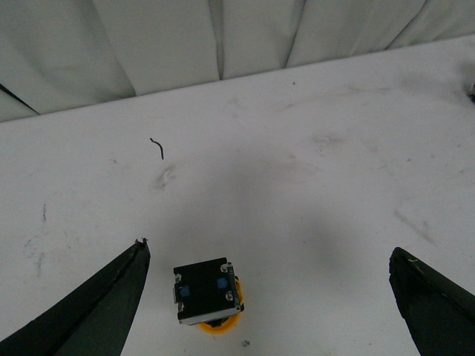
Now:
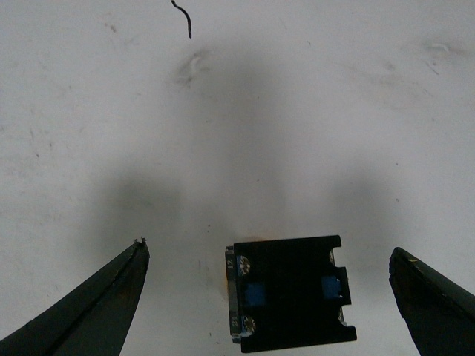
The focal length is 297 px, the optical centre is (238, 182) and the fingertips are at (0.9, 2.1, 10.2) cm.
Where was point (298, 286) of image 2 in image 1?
[206, 285]
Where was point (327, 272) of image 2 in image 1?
[220, 276]
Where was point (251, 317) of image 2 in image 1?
[182, 302]
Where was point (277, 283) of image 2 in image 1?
[196, 285]
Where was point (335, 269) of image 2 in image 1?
[224, 274]
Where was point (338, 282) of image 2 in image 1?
[226, 280]
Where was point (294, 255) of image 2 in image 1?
[204, 270]
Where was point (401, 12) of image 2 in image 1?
[296, 121]
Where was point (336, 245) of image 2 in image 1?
[224, 263]
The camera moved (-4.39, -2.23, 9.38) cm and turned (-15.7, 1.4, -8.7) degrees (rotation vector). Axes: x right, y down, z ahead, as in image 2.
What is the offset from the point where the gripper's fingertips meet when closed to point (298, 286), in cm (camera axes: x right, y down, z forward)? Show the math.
In image 1: (206, 285)
Lens distortion: small
Corrected for the turn = (206, 285) rotated by (15.7, -1.4, 8.7) degrees = (192, 194)
Parallax in x = 192 - 298 = -106 px
Pixels from centre = 192 - 238 = -46 px
Depth = (focal length * move right - pixels from centre * move ahead) / parallax = (297 * (-4.39) - (-46) * 9.38) / (-106) = (-1303.83 - (-431.48)) / (-106) = -872.35 / (-106) = 8.2 cm
Right of the camera = (x - centre x) * depth / focal length = (298 - 238) * 8.2 / 297 = 1.7 cm
Down from the camera = (y - centre y) * depth / focal length = (286 - 182) * 8.2 / 297 = 2.9 cm
Offset = (right, down, depth) - fingertips = (1.7, 2.9, 8.2) - (0.9, 2.1, 10.2) = (0.8, 0.8, -2.0) cm
Between the fingers? yes
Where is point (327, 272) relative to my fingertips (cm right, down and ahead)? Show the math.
In image 1: (220, 276)
Lens distortion: small
Corrected for the turn = (220, 276) rotated by (15.7, -1.4, 8.7) degrees = (206, 188)
Parallax in x = 206 - 327 = -121 px
Pixels from centre = 206 - 238 = -32 px
Depth = (focal length * move right - pixels from centre * move ahead) / parallax = (297 * (-4.39) - (-32) * 9.38) / (-121) = (-1303.83 - (-300.16)) / (-121) = -1003.67 / (-121) = 8.3 cm
Right of the camera = (x - centre x) * depth / focal length = (327 - 238) * 8.3 / 297 = 2.5 cm
Down from the camera = (y - centre y) * depth / focal length = (272 - 182) * 8.3 / 297 = 2.5 cm
Offset = (right, down, depth) - fingertips = (2.5, 2.5, 8.3) - (0.9, 2.1, 10.2) = (1.6, 0.4, -1.9) cm
Between the fingers? yes
